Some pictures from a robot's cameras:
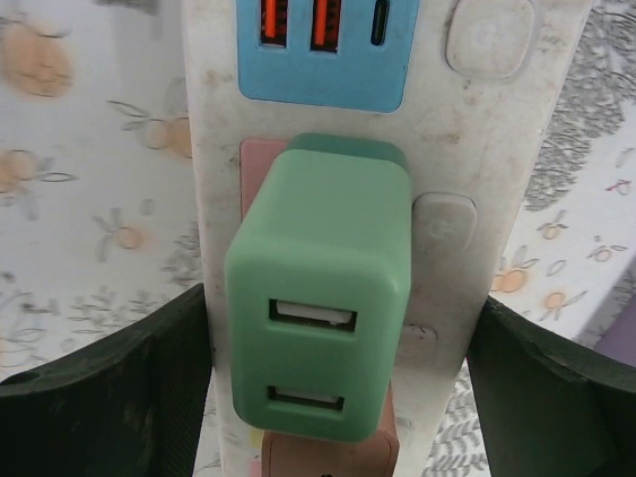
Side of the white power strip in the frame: right.
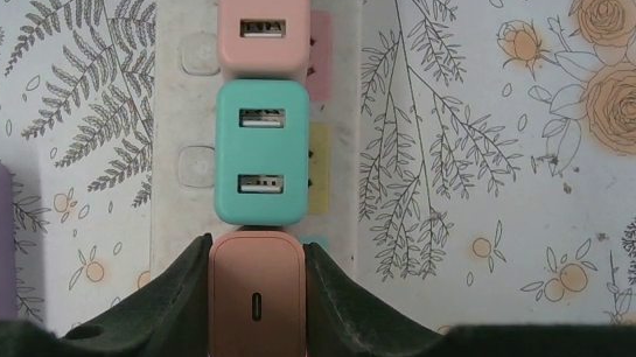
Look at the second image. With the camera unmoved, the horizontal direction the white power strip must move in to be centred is right.
